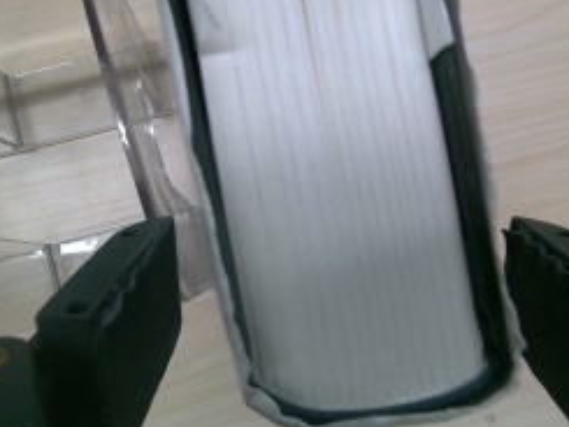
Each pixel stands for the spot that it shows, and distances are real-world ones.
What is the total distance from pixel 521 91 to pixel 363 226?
0.23 meters

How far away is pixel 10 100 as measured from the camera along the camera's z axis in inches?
10.86

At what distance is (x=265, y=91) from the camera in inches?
4.54

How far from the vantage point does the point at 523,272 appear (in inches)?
3.67

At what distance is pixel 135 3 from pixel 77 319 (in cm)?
26.1

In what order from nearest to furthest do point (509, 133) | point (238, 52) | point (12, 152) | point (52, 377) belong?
point (52, 377), point (238, 52), point (12, 152), point (509, 133)

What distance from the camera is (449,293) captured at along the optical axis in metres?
0.12

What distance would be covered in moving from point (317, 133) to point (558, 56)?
0.25 m

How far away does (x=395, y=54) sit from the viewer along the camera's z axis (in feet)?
0.38

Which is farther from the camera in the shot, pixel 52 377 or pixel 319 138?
pixel 319 138

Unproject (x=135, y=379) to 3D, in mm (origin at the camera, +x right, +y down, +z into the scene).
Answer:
(-23, 26, 79)

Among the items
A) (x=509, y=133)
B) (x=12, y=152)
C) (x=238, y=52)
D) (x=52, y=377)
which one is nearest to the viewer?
(x=52, y=377)

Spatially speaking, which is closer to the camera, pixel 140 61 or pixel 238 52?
pixel 238 52

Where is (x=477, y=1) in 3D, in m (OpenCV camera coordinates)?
(0.115, -0.127, 0.299)

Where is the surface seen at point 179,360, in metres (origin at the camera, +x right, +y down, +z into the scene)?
(-0.057, 0.081, 0.275)

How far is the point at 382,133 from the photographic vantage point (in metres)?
0.12

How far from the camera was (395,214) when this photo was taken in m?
0.12

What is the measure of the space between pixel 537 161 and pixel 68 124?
10.59 inches

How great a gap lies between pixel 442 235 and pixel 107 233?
8.14 inches

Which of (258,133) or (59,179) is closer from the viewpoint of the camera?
(258,133)

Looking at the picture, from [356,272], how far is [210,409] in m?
0.19

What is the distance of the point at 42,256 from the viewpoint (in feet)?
0.89

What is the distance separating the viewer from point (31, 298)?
0.888 ft
